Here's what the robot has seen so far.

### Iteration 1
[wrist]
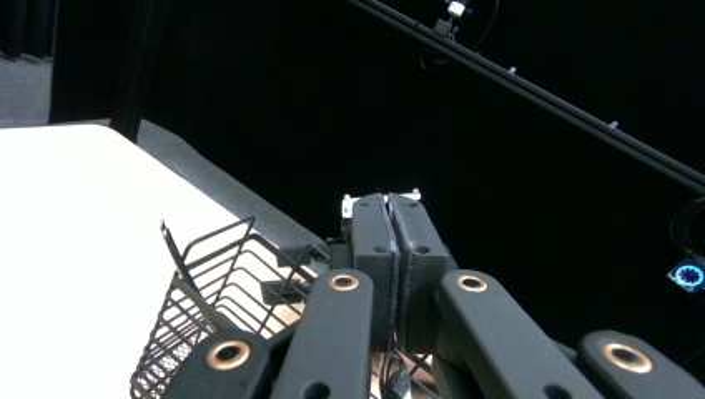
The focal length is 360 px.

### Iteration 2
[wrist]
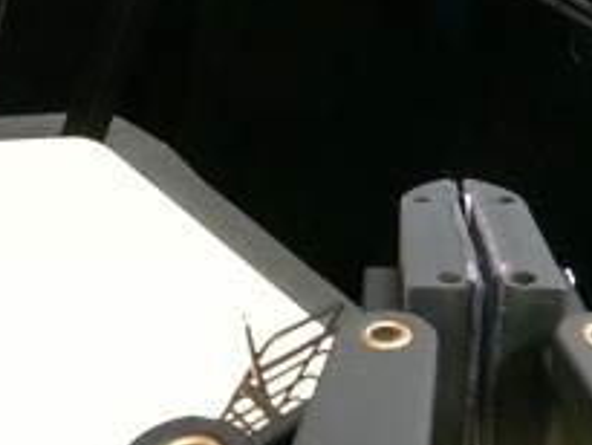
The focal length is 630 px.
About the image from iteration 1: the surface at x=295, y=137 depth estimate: 4.6 ft
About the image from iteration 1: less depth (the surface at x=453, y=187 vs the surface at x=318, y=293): The surface at x=318, y=293
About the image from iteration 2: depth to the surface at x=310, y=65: 4.9 ft
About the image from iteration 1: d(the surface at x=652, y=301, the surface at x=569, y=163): 1.6 ft
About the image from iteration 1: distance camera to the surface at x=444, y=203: 4.0 ft
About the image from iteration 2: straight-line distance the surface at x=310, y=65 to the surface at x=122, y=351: 3.8 ft
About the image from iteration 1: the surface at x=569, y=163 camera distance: 3.4 ft
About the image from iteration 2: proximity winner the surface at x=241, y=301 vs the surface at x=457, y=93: The surface at x=241, y=301
